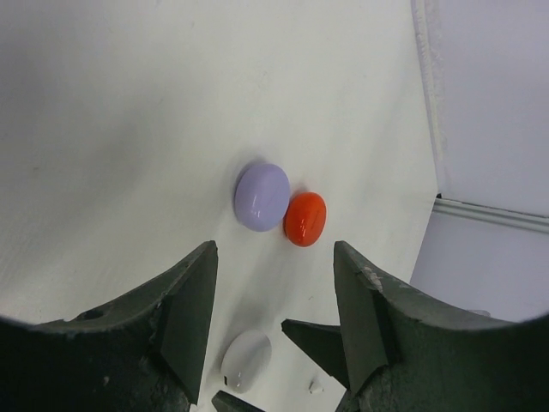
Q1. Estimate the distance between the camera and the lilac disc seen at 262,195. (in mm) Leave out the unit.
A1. 224

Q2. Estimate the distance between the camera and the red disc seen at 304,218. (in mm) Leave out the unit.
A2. 280

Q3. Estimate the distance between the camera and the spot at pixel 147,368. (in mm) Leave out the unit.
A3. 67

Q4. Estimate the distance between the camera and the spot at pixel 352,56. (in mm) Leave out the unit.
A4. 328

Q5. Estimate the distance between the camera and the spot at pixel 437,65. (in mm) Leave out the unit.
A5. 511

